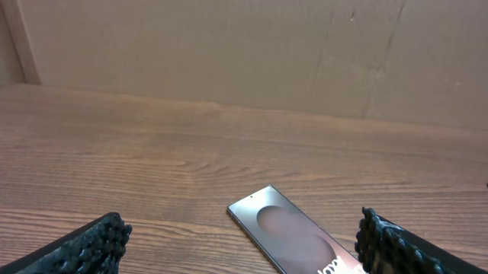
**how much further does the gripper need to advance to be level with the phone at (302, 251)
Measure in mm. Tell me briefly.**
Around 118 millimetres to go.

**By how much, and which way, is the phone at (302, 251) off to the side of the gripper, in mm? Tell me briefly.**
That's 64 millimetres right.

**Determine the vertical component, in the gripper camera image, of the phone at (302, 251)'s offset from the gripper's pointing line. Measure in mm. Tell me briefly.**
Looks like 160 millimetres down.

